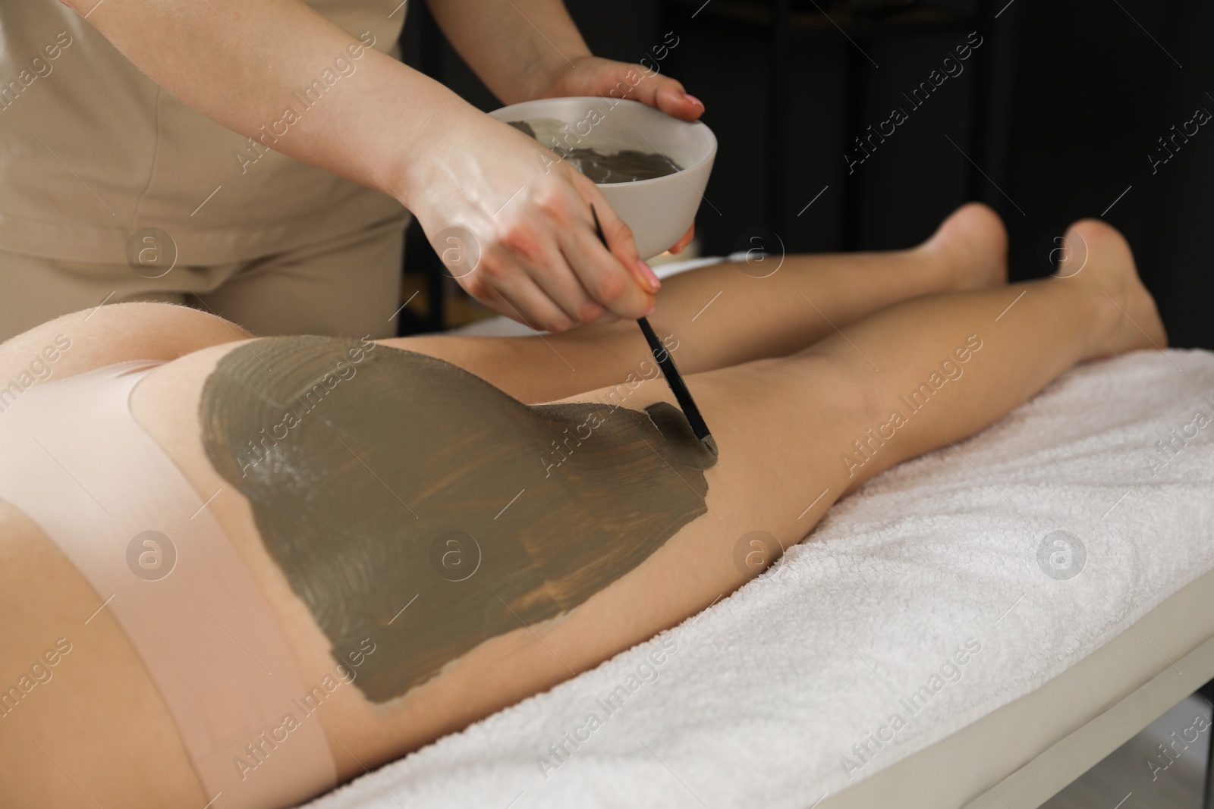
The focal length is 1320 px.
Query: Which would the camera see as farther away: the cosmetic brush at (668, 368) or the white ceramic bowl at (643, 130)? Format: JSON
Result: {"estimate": "white ceramic bowl"}
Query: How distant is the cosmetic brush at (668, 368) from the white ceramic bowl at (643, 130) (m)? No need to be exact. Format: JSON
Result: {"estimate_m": 0.22}
